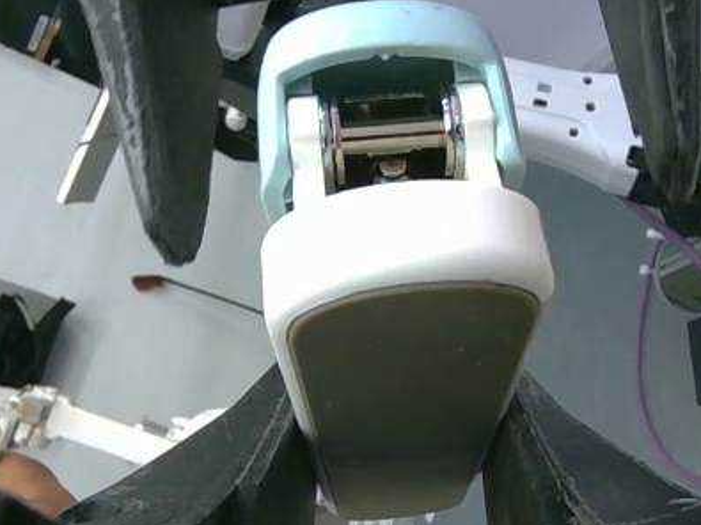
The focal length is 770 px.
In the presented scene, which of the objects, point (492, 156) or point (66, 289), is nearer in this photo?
point (492, 156)

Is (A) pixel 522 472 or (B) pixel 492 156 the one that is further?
(A) pixel 522 472

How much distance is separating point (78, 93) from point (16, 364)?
3.488 ft

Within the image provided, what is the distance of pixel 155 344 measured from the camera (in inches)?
105.53

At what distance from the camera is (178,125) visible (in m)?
0.139

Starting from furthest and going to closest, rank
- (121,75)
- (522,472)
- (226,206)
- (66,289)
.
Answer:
1. (226,206)
2. (66,289)
3. (121,75)
4. (522,472)

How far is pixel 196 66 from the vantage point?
0.507ft

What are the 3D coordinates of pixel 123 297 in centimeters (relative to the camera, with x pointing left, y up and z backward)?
(77.1, -11.9, -269.9)

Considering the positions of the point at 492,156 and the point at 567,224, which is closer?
the point at 492,156

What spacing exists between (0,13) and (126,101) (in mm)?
1095

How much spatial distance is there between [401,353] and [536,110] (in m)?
0.401

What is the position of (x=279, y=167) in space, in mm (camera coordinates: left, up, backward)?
(7, 10, -81)

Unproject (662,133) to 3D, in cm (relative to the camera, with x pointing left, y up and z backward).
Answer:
(-4.9, 2.0, -11.8)

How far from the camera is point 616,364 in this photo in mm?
602

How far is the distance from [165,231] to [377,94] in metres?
0.058

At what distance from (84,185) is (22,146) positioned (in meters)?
1.659

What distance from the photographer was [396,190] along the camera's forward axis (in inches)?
2.75

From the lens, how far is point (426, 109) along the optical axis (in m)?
0.084

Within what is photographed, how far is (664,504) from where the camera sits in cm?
7.2

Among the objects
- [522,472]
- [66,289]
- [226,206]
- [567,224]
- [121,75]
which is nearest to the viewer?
[522,472]

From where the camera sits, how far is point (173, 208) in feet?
0.430

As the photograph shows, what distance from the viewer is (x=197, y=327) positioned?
2782 mm

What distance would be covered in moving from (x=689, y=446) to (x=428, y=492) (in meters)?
0.462
